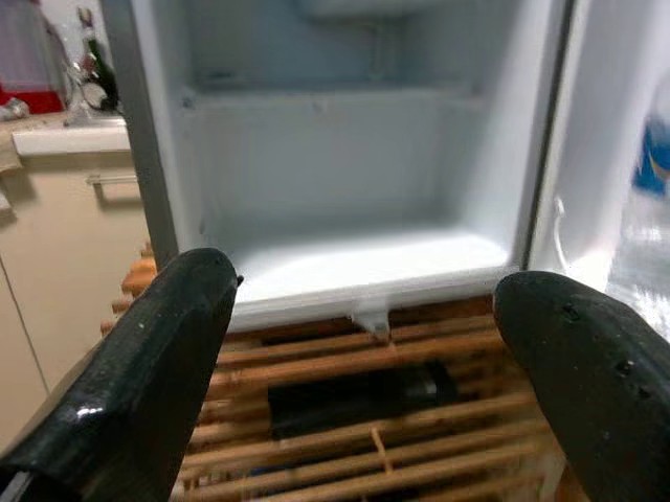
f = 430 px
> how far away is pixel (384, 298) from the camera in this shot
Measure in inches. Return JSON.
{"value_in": 18.6}
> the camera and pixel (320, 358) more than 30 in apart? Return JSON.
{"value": false}
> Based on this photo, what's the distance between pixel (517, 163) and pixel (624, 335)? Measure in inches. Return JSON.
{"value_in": 17.0}
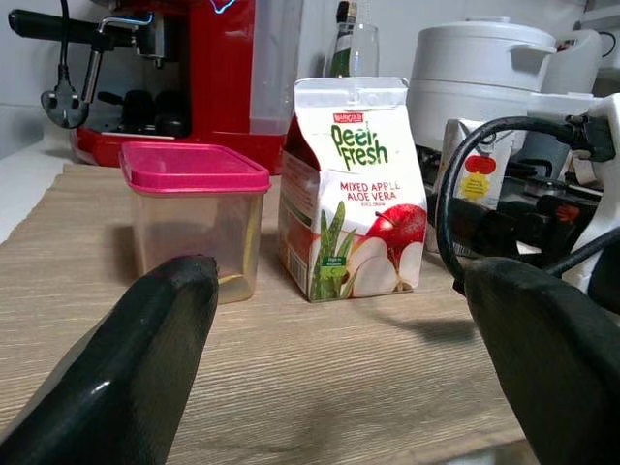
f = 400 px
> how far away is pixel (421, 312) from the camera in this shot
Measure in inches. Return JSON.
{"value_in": 8.1}
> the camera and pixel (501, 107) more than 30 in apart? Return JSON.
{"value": false}
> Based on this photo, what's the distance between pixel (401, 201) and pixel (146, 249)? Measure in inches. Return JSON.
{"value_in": 5.0}
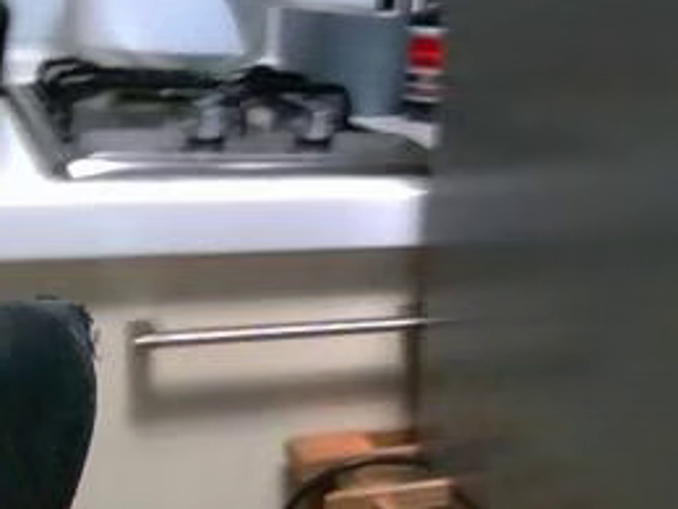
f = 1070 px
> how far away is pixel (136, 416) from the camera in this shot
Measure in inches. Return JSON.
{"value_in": 26.1}
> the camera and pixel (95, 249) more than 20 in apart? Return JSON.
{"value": true}
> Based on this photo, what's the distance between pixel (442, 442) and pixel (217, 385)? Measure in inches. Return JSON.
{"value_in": 5.8}
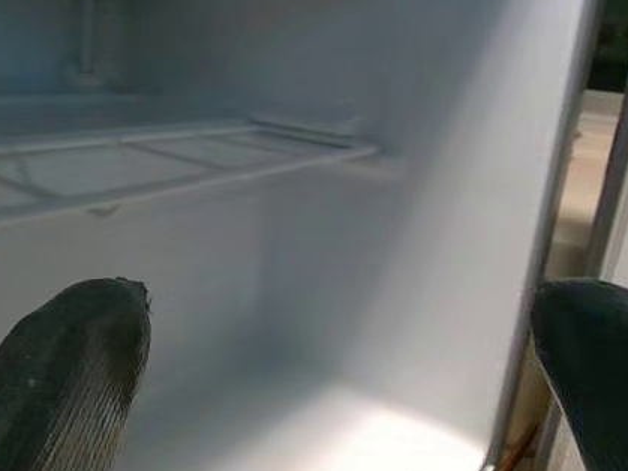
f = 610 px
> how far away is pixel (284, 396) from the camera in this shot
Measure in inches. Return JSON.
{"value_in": 16.4}
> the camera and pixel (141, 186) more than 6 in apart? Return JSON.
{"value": true}
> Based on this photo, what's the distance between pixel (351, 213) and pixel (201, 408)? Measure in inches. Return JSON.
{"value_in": 6.3}
